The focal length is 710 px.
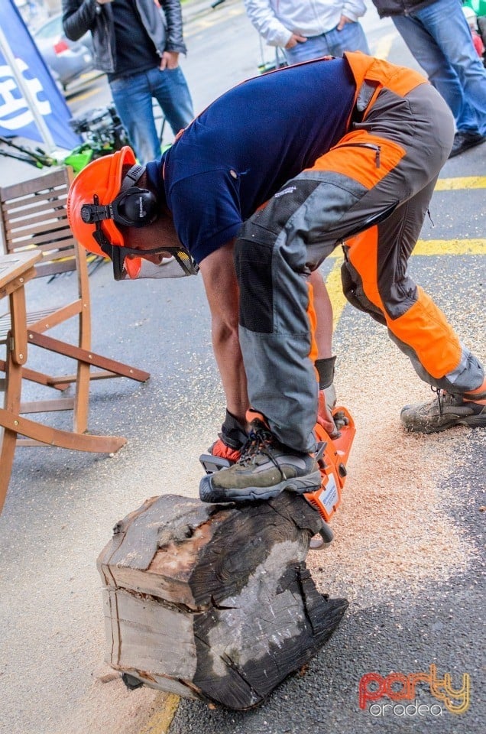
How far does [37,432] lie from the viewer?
340 centimetres

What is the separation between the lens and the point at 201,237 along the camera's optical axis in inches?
82.0

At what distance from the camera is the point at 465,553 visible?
7.43ft

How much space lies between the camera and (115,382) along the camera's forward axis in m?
4.41

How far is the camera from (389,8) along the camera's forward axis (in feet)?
16.4

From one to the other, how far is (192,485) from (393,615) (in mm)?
1218

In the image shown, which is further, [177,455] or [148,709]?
[177,455]

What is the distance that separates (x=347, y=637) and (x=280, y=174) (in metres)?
1.42

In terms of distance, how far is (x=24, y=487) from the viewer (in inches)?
147

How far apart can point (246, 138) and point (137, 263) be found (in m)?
0.64

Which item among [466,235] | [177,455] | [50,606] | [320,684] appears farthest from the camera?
[466,235]

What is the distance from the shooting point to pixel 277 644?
202 centimetres

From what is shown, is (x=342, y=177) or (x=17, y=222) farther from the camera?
(x=17, y=222)

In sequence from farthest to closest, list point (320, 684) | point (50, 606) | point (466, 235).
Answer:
point (466, 235)
point (50, 606)
point (320, 684)

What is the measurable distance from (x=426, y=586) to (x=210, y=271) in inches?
46.4

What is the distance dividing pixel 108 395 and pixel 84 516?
1.15 m

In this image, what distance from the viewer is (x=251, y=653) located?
1.99 metres

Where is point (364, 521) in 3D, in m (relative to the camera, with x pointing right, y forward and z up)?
(0.43, 2.54, -0.55)

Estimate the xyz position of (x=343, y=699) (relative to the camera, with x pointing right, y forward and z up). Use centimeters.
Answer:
(28, 194, -91)

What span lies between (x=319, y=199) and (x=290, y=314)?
1.10 ft

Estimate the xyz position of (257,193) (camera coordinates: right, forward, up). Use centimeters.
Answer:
(4, 220, 54)

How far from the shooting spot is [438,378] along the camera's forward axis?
2.69 m

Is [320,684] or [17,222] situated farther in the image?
[17,222]
